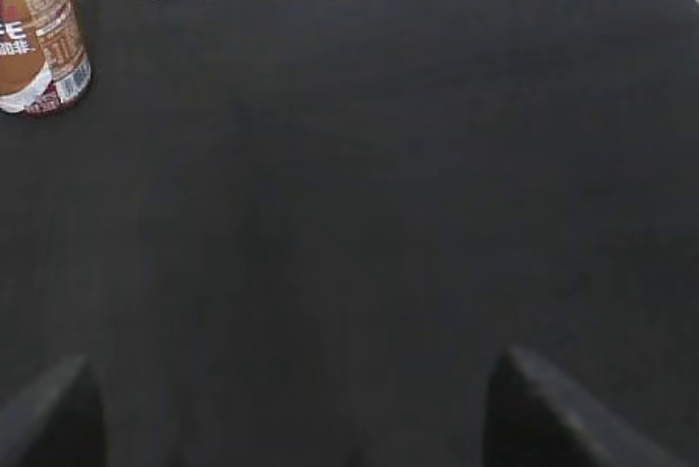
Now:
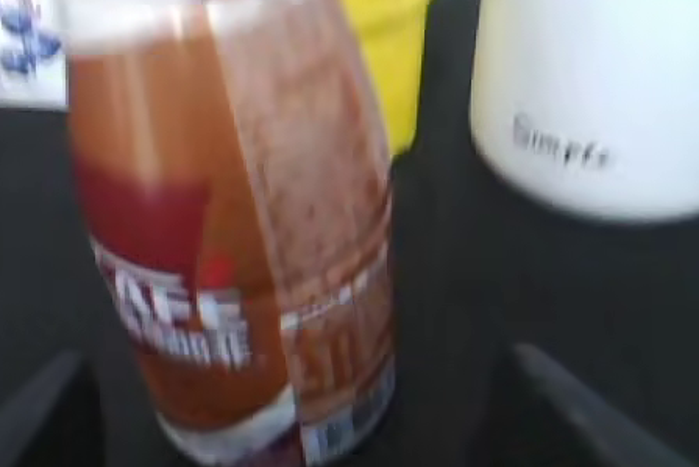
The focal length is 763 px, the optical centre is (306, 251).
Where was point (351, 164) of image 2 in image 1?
out of view
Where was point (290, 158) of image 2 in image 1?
out of view
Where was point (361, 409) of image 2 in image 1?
[77, 76]
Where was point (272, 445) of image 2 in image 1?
[45, 92]
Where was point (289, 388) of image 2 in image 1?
[46, 62]
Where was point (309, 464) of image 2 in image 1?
[62, 101]
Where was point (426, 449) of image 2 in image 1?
[109, 91]
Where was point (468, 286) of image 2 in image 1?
[118, 33]
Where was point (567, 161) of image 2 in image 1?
out of view
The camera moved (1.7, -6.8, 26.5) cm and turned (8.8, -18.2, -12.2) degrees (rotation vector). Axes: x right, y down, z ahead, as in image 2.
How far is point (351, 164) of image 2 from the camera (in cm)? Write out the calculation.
Match in image 1: out of view, so can't triangulate
Depth by eye ≈ 12.1 cm
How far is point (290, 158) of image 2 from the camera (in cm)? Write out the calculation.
Match in image 1: out of view, so can't triangulate
Depth by eye ≈ 11.2 cm
